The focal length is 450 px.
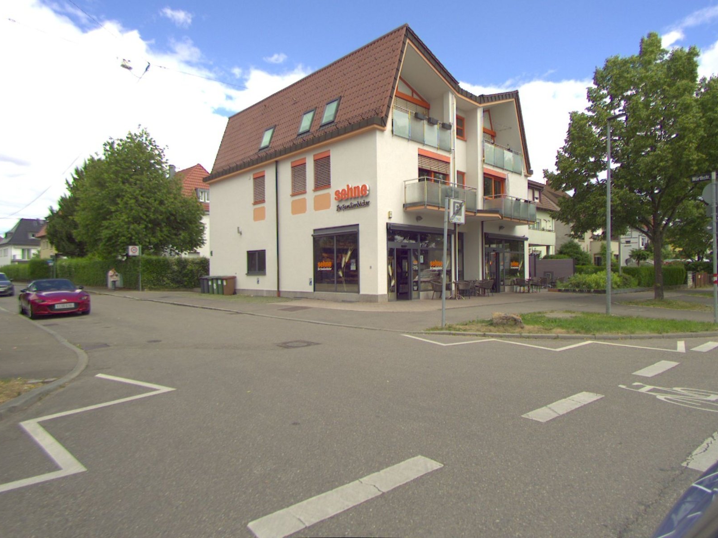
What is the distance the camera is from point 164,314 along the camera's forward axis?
14706 millimetres

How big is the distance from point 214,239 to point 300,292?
9.29m

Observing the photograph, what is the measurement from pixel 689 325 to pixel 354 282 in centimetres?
1330

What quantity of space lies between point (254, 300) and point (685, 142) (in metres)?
18.2

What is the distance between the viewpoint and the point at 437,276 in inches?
829

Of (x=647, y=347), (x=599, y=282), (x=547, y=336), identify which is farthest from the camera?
(x=599, y=282)

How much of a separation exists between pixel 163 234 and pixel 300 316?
20.4m

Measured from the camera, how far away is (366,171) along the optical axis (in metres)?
17.8

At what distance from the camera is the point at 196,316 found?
1439 cm

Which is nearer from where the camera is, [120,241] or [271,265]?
[271,265]

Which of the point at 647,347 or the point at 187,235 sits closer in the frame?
the point at 647,347

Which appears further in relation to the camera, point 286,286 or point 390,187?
point 286,286

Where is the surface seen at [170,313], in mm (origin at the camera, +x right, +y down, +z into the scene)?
(-6517, 1476, 15217)

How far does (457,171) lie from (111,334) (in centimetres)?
1631

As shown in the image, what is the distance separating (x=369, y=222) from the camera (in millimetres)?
17800

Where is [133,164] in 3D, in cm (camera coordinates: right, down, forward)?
(-1609, -717, 3131)

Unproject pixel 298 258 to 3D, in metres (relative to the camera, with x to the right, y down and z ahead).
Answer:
(-2.90, -0.49, 21.20)

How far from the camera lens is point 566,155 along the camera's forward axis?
2063 centimetres

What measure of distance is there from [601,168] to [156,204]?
2660 cm

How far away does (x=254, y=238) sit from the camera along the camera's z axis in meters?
24.0

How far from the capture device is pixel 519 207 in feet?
75.9

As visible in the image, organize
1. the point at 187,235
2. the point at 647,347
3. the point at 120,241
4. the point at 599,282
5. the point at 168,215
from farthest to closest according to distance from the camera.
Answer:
1. the point at 168,215
2. the point at 187,235
3. the point at 120,241
4. the point at 599,282
5. the point at 647,347

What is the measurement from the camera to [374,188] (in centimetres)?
1755
